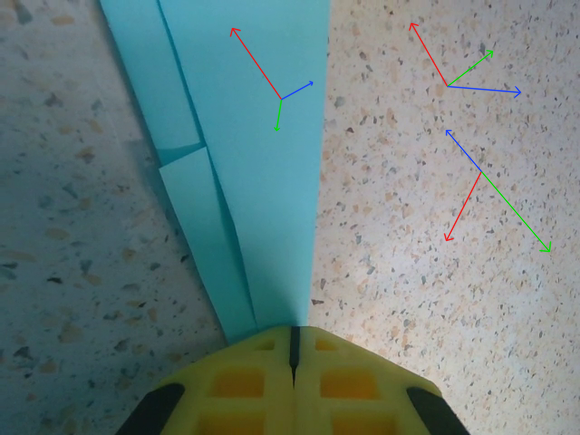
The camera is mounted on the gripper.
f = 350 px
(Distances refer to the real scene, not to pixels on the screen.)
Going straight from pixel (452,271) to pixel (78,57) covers 13.0 centimeters.
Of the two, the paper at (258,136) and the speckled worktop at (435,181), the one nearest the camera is the paper.
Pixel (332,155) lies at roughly 9.5 centimeters from the camera.
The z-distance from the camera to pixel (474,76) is 12.3 centimeters.
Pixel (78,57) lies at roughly 6.3 centimeters from the camera.
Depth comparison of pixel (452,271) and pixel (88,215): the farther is pixel (452,271).
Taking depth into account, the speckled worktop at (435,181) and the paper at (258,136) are 7.0 centimeters apart.
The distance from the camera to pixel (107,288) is 7.0 centimeters.
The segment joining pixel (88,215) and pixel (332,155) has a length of 6.0 centimeters.
